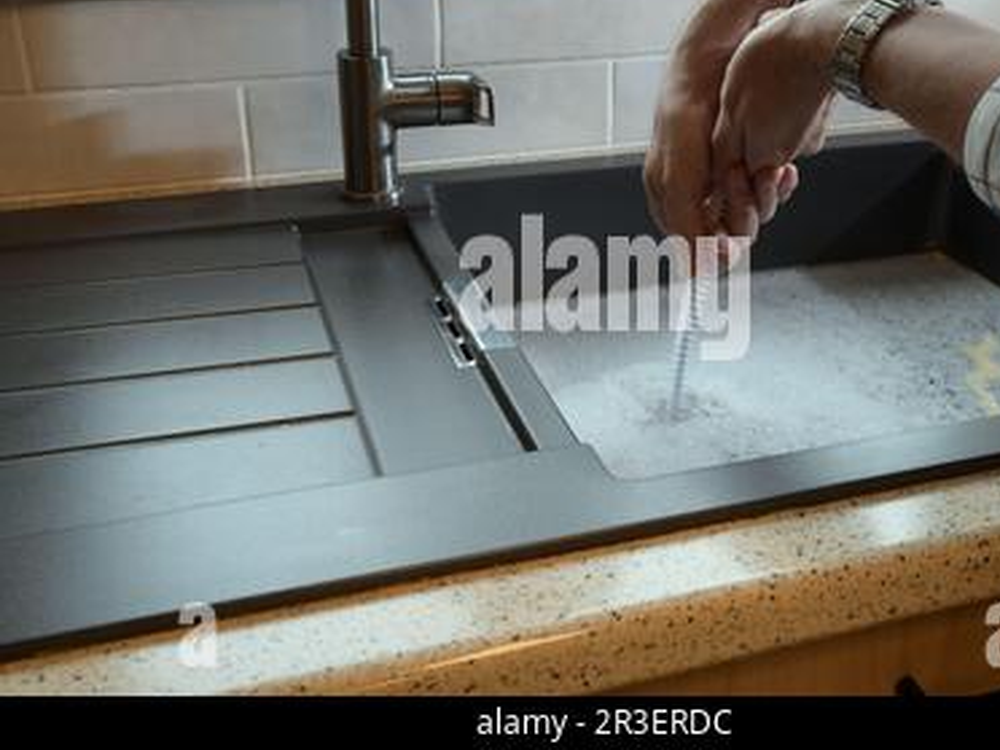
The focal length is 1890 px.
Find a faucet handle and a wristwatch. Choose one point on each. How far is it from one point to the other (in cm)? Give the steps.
Faucet handle: pixel (436, 100), depth ≈ 134.2 cm
Wristwatch: pixel (866, 38), depth ≈ 106.1 cm
Gap in the image plane ≈ 26.7 cm
Depth gap = 134.2 − 106.1 = 28.1 cm
Straight-line distance = √(gap in the image plane² + depth gap²) = √(26.7² + 28.1²) = 38.8 cm
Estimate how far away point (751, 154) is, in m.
1.179
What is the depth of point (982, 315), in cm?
150.4
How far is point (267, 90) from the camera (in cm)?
140.1
